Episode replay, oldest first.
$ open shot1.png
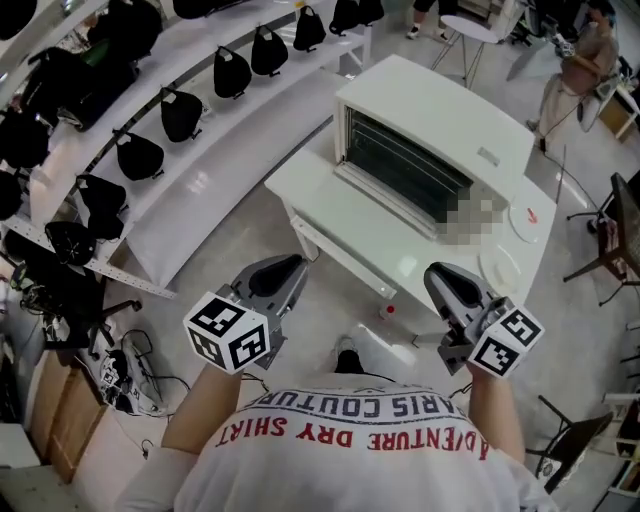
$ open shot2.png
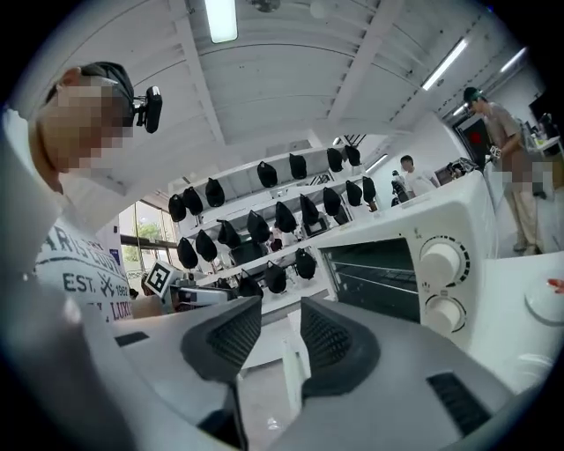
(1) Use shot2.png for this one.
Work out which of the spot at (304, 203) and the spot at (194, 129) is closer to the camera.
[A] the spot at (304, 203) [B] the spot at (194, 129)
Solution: A
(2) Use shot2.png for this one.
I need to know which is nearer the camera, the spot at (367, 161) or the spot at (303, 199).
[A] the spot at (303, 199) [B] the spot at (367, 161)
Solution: A
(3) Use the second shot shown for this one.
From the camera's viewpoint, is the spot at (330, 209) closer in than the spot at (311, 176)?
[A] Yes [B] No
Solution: A
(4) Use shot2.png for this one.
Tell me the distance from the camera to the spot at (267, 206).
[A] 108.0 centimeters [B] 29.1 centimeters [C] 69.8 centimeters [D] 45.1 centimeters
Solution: A
